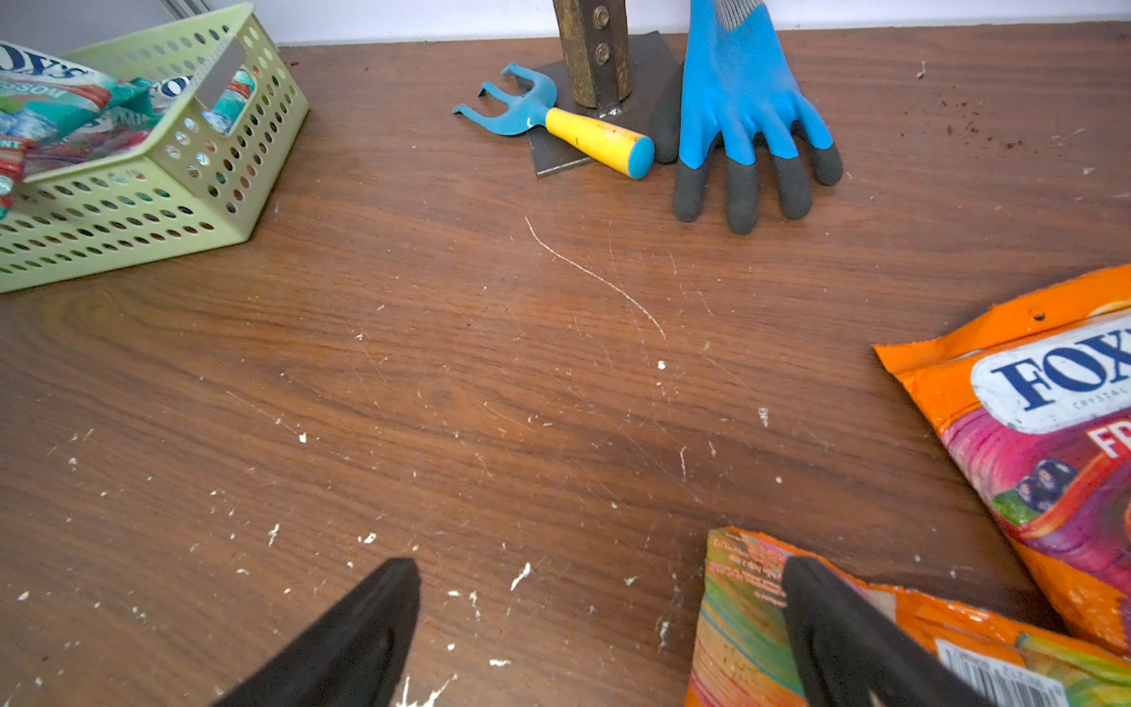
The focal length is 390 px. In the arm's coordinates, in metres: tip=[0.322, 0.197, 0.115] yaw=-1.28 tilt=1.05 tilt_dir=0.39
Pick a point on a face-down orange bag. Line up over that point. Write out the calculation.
Face-down orange bag: pixel (747, 624)
Spot straight below the gripper: (623, 605)
Error right in the picture ≈ 0.049 m
Error up in the picture ≈ -0.007 m
Picture right, in the arm's axes = (cos(yaw), sin(yaw)) = (cos(-1.28), sin(-1.28)) = (0.287, -0.958)
Picture up, in the arm's axes = (-sin(yaw), cos(yaw)) = (0.958, 0.287)
Move = error right · picture right + error up · picture up = 0.049 · (0.287, -0.958) + (-0.007) · (0.958, 0.287) = (0.007, -0.049) m
Target = tip + move = (0.322, 0.197) + (0.007, -0.049) = (0.329, 0.148) m
Distance to move = √(0.007² + (-0.049)²) = 0.049 m
Lined up to begin with (within 0.02 m)? 0.049 ≥ 0.02, so no
